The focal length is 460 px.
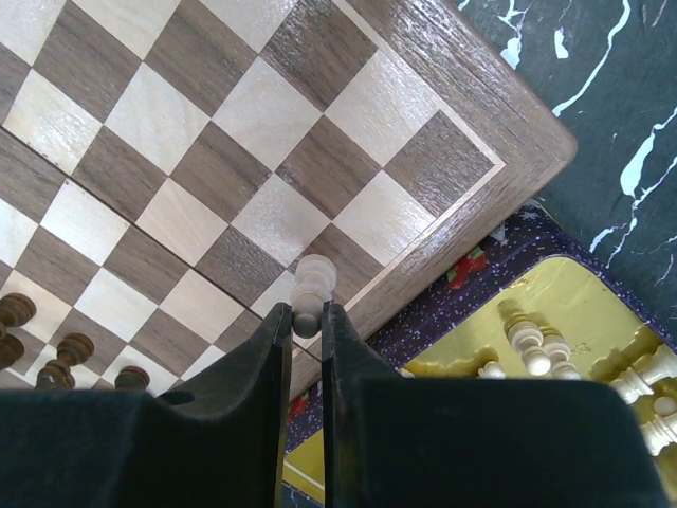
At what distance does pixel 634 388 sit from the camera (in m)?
0.228

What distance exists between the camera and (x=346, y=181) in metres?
0.181

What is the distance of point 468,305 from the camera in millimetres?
173

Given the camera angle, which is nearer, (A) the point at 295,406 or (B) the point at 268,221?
(B) the point at 268,221

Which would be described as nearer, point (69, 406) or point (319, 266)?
point (69, 406)

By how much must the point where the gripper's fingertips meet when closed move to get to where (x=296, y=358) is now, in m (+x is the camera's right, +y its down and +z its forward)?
(-0.010, 0.031, 0.072)

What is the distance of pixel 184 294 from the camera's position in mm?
208

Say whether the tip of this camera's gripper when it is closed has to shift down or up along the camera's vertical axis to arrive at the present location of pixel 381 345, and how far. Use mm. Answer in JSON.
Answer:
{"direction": "down", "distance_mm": 21}

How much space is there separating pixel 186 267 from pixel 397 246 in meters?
0.092

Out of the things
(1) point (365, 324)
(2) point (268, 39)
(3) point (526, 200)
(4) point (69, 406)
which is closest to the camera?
(4) point (69, 406)

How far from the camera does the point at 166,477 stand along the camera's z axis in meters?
0.043

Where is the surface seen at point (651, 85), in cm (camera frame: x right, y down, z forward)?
(12.5, -6.8, 18.5)

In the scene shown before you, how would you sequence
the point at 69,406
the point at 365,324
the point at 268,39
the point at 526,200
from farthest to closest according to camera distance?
1. the point at 365,324
2. the point at 526,200
3. the point at 268,39
4. the point at 69,406

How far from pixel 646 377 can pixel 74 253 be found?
278mm

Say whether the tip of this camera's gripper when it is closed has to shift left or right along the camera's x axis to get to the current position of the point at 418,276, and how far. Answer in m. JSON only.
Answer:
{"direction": "right", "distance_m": 0.045}

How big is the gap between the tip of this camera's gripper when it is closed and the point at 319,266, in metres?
0.025

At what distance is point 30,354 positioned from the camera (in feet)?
0.751

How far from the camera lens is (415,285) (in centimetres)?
20.0

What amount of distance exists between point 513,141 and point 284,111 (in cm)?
8.6

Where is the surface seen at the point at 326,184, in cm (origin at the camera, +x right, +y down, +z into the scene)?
(-0.5, -2.7, 18.2)

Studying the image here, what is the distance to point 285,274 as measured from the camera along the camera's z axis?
0.201 metres

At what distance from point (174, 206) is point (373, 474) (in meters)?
0.174

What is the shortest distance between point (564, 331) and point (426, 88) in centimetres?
14.5

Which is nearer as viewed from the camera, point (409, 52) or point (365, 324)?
point (409, 52)

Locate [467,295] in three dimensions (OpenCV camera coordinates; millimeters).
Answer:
(49, 16, 176)

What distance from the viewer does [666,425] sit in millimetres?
226

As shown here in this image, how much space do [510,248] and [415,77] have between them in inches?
2.83
